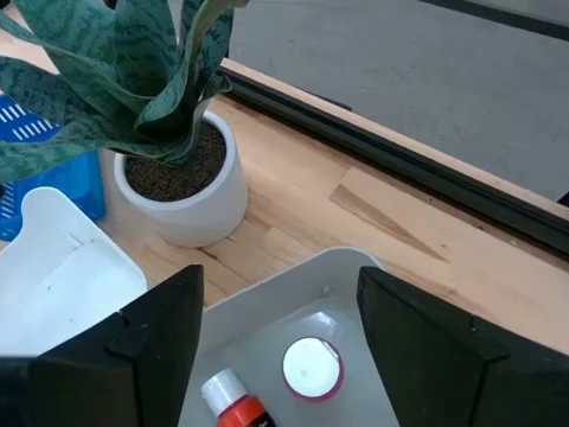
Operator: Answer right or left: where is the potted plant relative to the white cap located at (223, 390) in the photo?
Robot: Left.
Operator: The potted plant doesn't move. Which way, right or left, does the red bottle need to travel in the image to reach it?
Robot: Left.
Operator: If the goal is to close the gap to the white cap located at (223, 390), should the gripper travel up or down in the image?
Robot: Down.
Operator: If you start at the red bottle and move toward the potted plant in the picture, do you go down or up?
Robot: Up.
